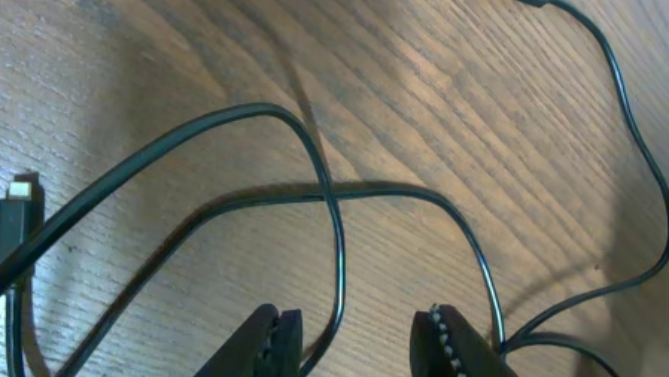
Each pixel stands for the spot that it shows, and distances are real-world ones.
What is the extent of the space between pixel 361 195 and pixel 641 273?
0.238 metres

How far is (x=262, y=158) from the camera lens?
0.200 meters

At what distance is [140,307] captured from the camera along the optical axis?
0.612ft

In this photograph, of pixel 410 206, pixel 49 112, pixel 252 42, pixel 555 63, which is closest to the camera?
pixel 49 112

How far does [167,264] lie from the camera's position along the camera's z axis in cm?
18.9

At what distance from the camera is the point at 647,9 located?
0.300 m

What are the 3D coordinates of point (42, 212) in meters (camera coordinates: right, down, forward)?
(-0.098, 0.008, 0.168)

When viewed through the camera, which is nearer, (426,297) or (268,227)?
(268,227)

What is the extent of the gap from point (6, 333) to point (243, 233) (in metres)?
0.085

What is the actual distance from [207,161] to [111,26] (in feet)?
0.192

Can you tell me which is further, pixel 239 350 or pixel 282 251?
pixel 282 251

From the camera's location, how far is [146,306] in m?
0.188

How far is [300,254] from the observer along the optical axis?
21.3 centimetres

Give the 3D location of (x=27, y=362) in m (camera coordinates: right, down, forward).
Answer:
(-0.105, 0.059, 0.173)

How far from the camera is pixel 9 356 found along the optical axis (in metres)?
0.169

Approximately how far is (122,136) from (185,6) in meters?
0.053

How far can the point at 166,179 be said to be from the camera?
0.184 meters

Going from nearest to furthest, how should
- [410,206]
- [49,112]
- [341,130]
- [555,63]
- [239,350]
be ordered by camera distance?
[239,350]
[49,112]
[341,130]
[410,206]
[555,63]

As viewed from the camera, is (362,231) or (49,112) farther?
(362,231)

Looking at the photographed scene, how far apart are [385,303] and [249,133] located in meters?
0.105

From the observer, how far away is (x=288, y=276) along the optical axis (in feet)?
0.694

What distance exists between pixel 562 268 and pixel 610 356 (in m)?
0.089

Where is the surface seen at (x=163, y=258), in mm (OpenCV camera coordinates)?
(-65, 26, 188)
